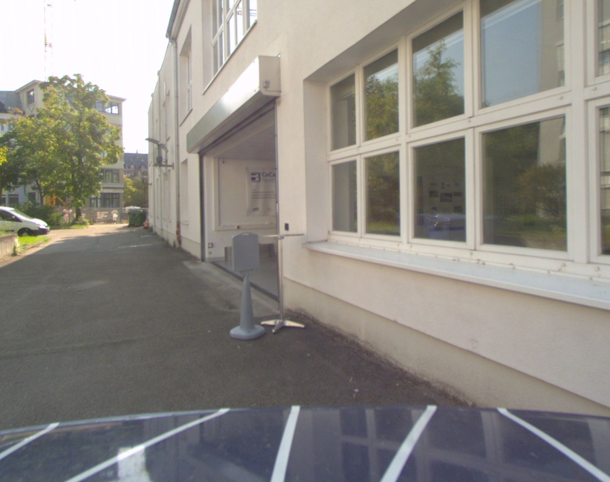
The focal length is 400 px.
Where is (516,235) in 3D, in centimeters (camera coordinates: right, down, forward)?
(368, -11, 712)

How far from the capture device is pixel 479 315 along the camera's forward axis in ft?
8.54

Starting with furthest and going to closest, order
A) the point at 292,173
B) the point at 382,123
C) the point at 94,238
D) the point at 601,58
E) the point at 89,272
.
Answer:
the point at 94,238, the point at 89,272, the point at 382,123, the point at 292,173, the point at 601,58

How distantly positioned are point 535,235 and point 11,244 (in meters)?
16.3

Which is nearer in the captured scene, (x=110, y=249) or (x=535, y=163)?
(x=535, y=163)

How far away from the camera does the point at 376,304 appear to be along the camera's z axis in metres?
3.73

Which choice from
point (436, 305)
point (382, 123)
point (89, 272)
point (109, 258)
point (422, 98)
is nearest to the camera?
point (436, 305)

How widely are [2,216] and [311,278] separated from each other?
24935 mm

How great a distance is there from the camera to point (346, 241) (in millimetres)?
5420

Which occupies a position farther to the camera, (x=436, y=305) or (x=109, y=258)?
(x=109, y=258)

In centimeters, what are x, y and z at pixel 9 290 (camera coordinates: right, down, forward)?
(-647, 106, 876)

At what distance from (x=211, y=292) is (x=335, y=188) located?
166 inches

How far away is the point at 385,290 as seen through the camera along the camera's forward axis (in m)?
3.60

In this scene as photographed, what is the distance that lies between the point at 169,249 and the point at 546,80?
15.1 meters

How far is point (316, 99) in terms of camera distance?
506cm

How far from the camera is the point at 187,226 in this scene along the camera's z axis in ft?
45.1

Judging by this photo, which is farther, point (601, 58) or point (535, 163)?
point (535, 163)

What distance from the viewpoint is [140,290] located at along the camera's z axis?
871 cm

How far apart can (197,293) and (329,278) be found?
4.58 meters

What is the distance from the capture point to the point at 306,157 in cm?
508

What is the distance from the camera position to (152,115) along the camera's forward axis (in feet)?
87.4

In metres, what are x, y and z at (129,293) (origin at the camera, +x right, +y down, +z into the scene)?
(-3.63, 1.06, 8.35)

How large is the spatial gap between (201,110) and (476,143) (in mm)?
9353
